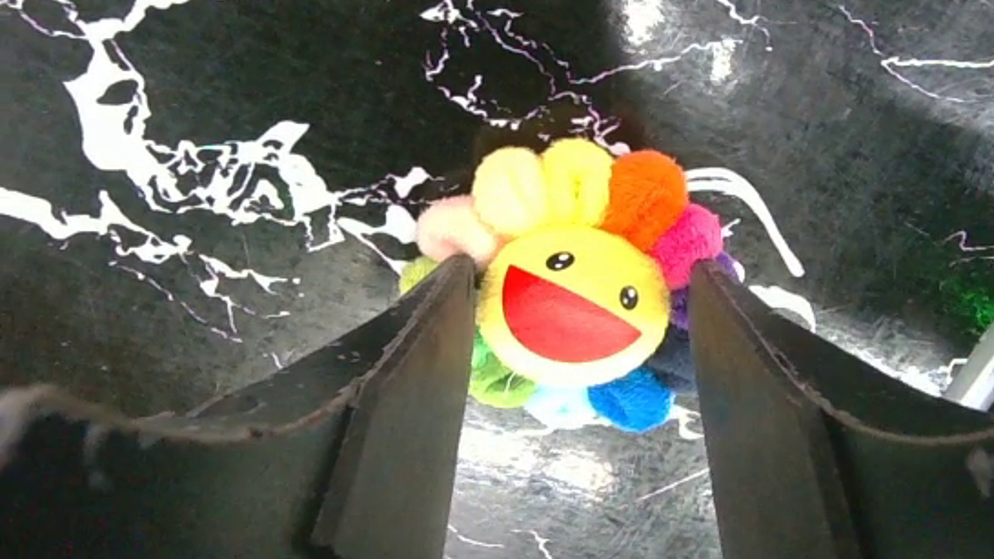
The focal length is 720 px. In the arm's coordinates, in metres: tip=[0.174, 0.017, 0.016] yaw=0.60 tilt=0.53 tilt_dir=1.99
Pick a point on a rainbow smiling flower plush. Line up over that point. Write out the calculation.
Rainbow smiling flower plush: pixel (574, 304)
Where the gripper would land: (581, 277)
Offset right in the picture ≈ -0.003 m
Offset up in the picture ≈ 0.003 m
Picture right, in the arm's axes = (cos(yaw), sin(yaw)) = (cos(0.60), sin(0.60)) = (0.825, 0.565)
Picture up, in the arm's axes = (-sin(yaw), cos(yaw)) = (-0.565, 0.825)
Move = offset right × picture right + offset up × picture up = -0.003 × (0.825, 0.565) + 0.003 × (-0.565, 0.825) = (-0.004, 0.001) m
Goal = tip + move = (0.174, 0.017) + (-0.004, 0.001) = (0.170, 0.018) m
Length of the move = √((-0.004)² + 0.001²) = 0.004 m
Lined up to begin with (within 0.02 m)? 0.004 < 0.02, so yes
